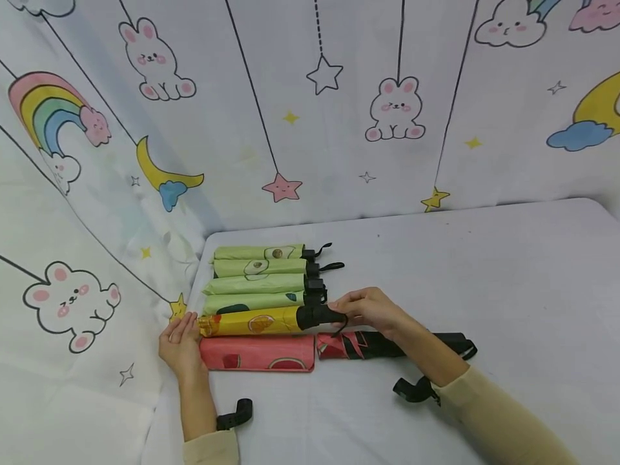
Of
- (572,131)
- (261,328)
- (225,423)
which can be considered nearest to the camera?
(225,423)

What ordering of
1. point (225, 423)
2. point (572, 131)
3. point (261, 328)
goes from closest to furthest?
point (225, 423), point (261, 328), point (572, 131)

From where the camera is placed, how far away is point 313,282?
0.688m

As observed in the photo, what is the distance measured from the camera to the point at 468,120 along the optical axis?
2.045 ft

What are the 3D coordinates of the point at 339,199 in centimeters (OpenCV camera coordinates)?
(7.5, -9.4, 79.6)

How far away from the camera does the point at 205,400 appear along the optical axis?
0.496 meters

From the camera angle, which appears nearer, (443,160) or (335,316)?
(335,316)

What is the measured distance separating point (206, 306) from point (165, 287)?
0.100 metres

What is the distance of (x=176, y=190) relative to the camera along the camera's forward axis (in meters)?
0.752

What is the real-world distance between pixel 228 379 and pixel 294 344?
14.8cm

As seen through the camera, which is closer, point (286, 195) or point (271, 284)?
point (271, 284)

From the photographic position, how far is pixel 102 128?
51.6 centimetres

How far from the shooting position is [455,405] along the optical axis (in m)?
0.442

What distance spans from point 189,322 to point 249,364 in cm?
16.4

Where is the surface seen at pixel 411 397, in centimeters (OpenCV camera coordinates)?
(15.7, 28.3, 48.2)

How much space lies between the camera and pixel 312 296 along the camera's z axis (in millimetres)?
664

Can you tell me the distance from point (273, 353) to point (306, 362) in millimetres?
64

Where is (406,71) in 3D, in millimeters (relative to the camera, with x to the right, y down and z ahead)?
(165, -309, 537)

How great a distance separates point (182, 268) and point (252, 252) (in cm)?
17.9

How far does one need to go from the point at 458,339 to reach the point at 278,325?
0.326 metres

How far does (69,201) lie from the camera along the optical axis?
0.405m

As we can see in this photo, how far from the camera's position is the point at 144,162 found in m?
0.649

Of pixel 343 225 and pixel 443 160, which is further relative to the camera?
pixel 343 225
